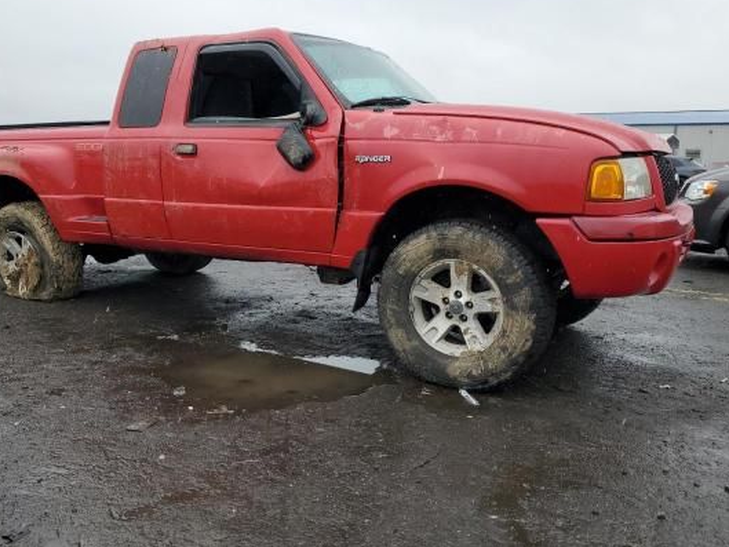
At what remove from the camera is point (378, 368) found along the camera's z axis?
12.9 ft

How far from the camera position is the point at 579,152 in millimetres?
3187

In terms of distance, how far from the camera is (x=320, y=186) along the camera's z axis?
378 centimetres

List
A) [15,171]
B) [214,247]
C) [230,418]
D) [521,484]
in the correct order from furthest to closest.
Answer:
1. [15,171]
2. [214,247]
3. [230,418]
4. [521,484]

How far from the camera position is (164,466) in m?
2.67

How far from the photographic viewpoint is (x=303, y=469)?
2.66 metres

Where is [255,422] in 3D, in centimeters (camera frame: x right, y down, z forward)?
(-52, 70, 309)

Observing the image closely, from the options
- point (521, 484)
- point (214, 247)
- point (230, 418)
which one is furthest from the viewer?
point (214, 247)

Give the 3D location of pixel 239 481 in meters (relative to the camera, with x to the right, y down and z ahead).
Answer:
(-0.49, 0.81, 2.55)

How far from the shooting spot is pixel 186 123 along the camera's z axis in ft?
14.2

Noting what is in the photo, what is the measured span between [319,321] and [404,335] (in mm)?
1511

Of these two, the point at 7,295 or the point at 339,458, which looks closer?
the point at 339,458

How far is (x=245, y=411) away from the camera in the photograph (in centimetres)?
322

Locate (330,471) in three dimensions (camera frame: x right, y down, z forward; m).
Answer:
(-0.14, 0.80, 2.64)

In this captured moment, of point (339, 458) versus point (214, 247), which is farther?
point (214, 247)

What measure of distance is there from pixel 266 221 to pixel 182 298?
2.10m

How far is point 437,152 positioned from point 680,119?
5160 centimetres

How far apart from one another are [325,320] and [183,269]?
2286 millimetres

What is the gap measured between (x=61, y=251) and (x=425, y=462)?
3923 mm

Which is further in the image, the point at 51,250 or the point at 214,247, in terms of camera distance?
the point at 51,250

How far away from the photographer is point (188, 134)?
14.0ft

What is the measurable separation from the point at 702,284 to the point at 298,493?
577cm

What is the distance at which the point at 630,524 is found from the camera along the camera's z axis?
2332 millimetres
